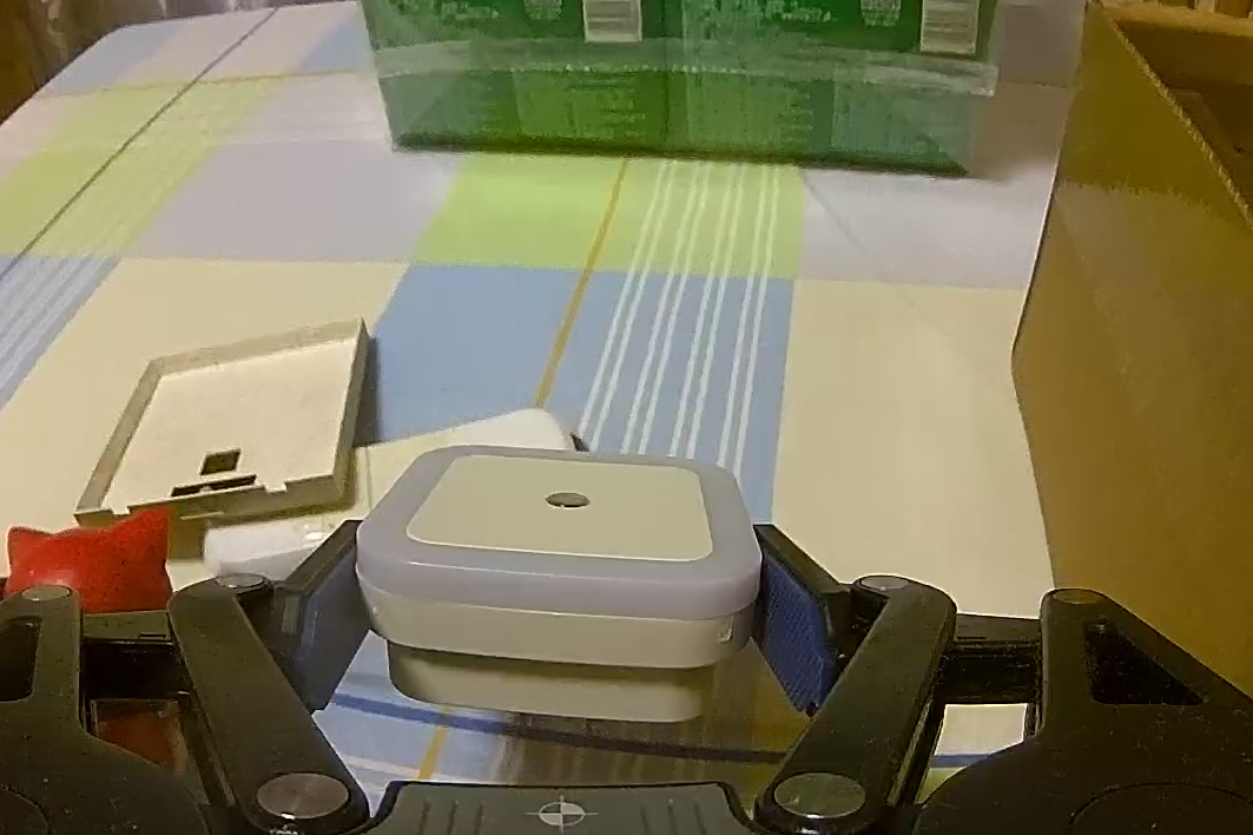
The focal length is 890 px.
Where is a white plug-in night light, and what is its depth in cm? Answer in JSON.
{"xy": [564, 565], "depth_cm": 10.9}
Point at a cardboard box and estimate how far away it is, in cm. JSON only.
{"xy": [1247, 365], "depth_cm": 11.1}
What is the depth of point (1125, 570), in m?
0.157
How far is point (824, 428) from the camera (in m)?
0.258
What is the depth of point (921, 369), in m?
0.270
